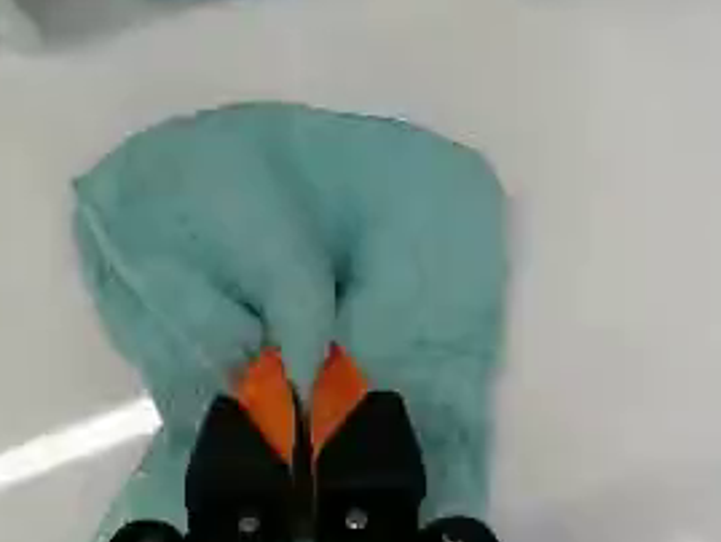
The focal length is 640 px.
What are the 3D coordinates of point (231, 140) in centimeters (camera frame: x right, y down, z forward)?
(-4.5, -4.5, 21.7)

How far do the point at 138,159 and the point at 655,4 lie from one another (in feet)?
0.73

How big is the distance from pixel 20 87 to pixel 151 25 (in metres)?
0.06

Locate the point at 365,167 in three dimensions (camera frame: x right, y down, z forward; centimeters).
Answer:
(0.1, -3.6, 22.2)

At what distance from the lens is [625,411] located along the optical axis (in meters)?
0.23

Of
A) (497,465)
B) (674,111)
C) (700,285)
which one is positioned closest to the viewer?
(497,465)

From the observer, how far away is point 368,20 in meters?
0.27

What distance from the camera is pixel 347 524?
0.13 metres

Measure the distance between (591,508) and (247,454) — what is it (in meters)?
0.14

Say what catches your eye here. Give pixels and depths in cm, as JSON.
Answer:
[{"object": "green towel", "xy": [363, 210], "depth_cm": 21.8}]

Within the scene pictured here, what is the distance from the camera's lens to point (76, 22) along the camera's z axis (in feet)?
0.88

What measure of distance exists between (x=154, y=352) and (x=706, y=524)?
18.7 cm

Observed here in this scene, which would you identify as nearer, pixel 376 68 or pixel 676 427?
pixel 676 427

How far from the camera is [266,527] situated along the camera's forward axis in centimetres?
12.5

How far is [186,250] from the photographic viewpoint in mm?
205

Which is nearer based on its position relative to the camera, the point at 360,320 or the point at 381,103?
the point at 360,320

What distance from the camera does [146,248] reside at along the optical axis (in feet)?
0.67

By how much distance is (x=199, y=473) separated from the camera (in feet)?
0.41
